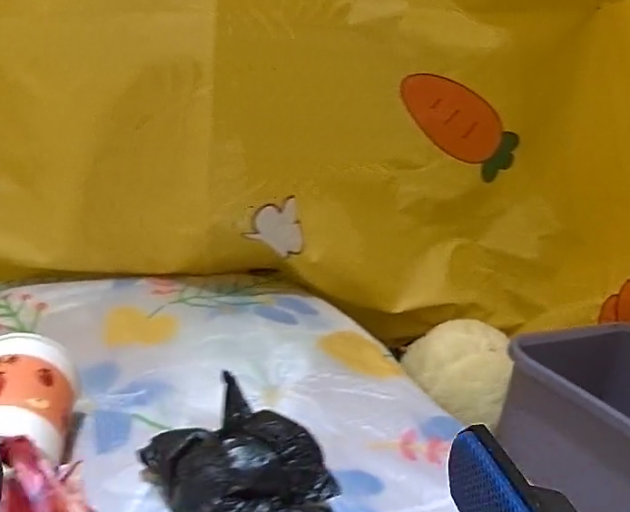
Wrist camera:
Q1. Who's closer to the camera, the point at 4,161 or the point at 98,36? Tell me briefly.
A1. The point at 98,36 is closer.

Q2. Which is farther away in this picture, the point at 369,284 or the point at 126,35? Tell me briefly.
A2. It's the point at 369,284.

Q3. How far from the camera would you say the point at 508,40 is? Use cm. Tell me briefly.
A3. It's about 56.7 cm away.

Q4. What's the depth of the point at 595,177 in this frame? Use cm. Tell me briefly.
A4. It's roughly 60.4 cm from the lens.

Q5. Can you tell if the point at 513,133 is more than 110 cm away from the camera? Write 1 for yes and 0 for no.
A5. 0

